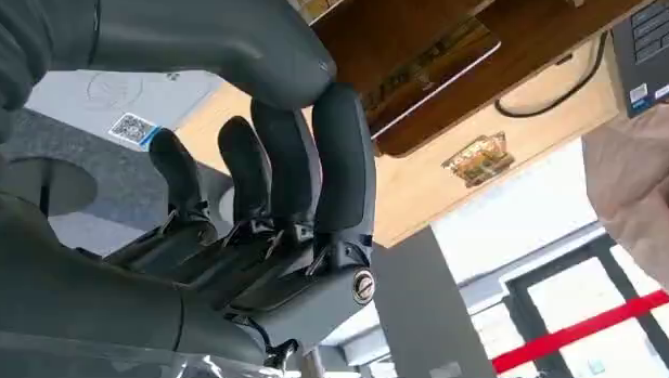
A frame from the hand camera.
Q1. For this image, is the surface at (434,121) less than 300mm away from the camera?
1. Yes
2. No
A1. 1. Yes

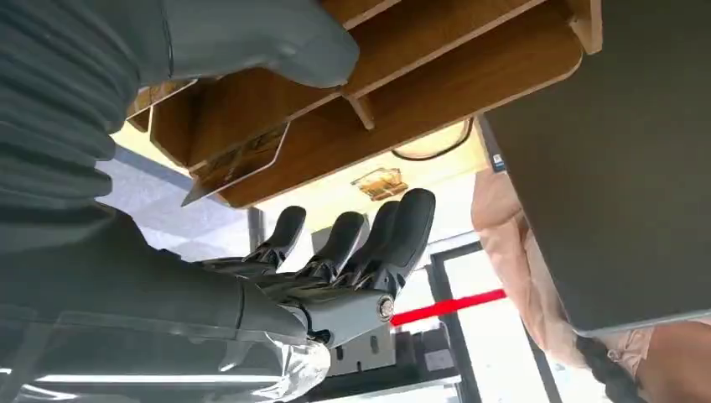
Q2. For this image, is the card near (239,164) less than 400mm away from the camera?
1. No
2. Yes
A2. 2. Yes

